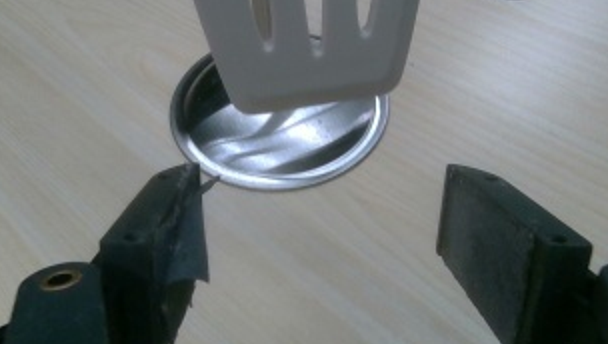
How far is the surface at [301, 305] from where the picture was taken?

22.0 centimetres

What's the camera's distance to the surface at [523, 157]?

27.2 centimetres

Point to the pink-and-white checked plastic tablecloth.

I can't tell, because I don't see any pink-and-white checked plastic tablecloth.

Find the table. Give the pixel, then the depth in cm.

[9, 75], 31.6 centimetres

